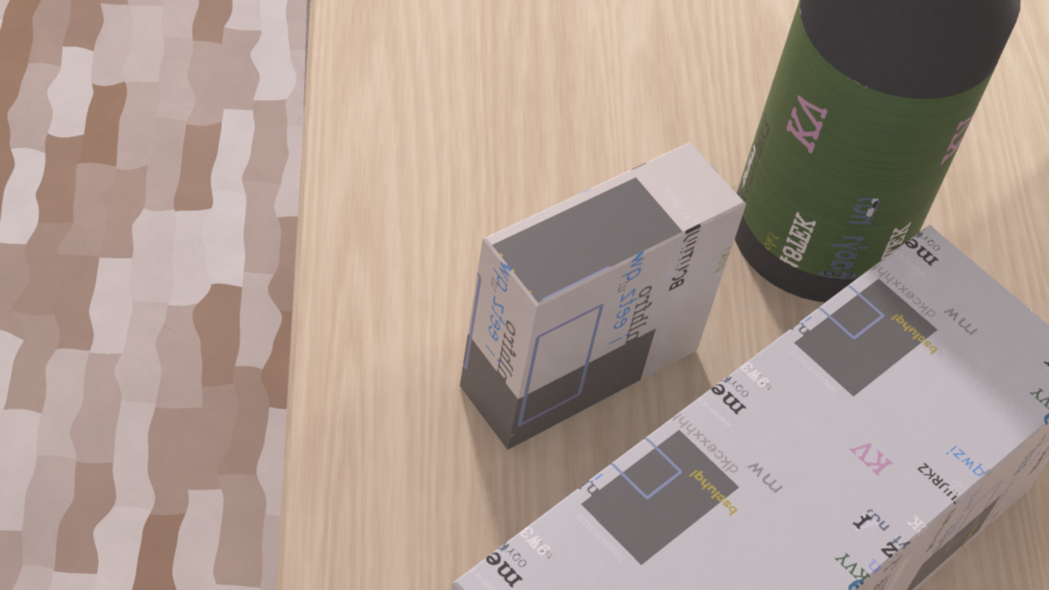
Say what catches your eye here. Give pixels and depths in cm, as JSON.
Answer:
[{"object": "box", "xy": [596, 293], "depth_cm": 58.0}]

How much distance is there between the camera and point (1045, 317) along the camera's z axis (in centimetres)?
69.1

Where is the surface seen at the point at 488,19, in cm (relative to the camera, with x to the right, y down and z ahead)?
(-1.4, -11.0, 74.7)

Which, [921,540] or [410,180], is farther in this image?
[410,180]

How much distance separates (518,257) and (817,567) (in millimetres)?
130

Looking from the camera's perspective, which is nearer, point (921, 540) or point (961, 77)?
point (921, 540)

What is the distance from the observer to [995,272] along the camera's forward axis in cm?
70.0

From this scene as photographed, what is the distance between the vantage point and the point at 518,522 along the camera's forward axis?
0.615 m

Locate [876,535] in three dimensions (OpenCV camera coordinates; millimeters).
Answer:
(101, 69, 540)

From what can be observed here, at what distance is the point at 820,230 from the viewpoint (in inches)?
25.67

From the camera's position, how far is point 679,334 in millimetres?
643

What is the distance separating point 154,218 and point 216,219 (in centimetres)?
5.1

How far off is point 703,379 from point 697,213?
87 mm

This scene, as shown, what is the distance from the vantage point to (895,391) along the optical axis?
1.873 feet

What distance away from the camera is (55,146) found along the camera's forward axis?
62.25 inches

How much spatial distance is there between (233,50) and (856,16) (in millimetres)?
1153

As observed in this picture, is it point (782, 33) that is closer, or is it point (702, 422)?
point (702, 422)

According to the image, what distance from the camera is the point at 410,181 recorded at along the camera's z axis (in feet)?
2.277
